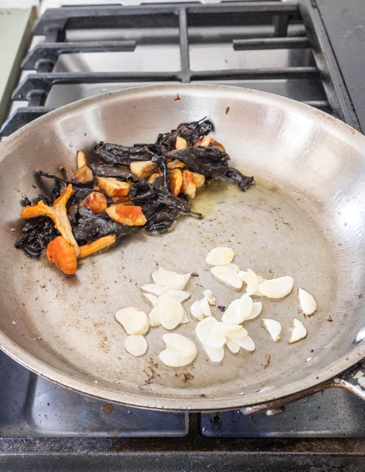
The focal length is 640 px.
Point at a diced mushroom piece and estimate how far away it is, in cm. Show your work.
Location: (55, 215)
Edge pixels: (39, 200), (79, 248)
Apparent size = sqrt((79 - 39)^2 + (248 - 200)^2) = 62 px
Real size: about 4.8 cm
Depth = focal length * real size / apparent size = 640 * 4.8 / 62 = 49.5 cm
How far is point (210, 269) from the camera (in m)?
0.49
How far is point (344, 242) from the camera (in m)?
0.51
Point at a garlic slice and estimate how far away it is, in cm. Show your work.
Location: (177, 350)
Edge pixels: (160, 352), (197, 353)
Apparent size = sqrt((197 - 160)^2 + (353 - 352)^2) = 37 px
Real size: about 2.5 cm
Depth = focal length * real size / apparent size = 640 * 2.5 / 37 = 43.2 cm
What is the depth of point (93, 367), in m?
0.43
